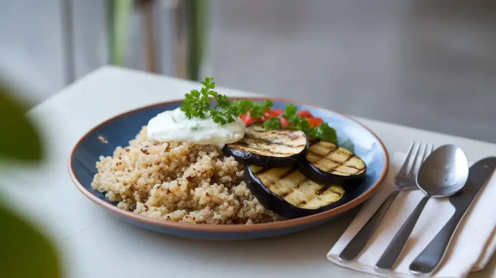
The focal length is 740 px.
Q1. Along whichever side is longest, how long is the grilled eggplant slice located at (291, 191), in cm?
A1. About 7.9cm.

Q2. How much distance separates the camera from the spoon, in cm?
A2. About 62.4cm.

